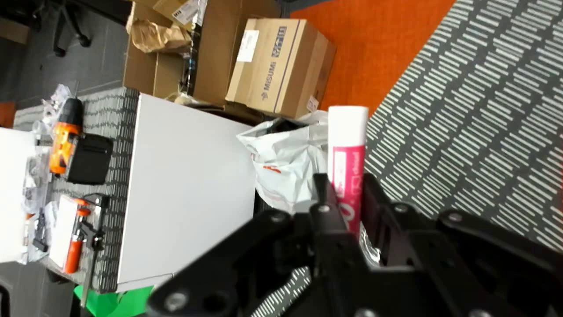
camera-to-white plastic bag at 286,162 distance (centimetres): 90.7
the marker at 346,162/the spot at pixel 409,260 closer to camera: spot at pixel 409,260
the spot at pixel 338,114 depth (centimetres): 14.7
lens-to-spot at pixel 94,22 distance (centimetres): 209.6
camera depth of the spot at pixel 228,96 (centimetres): 105.6
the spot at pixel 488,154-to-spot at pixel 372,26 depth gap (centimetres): 69.8
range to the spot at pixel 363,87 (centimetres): 100.9
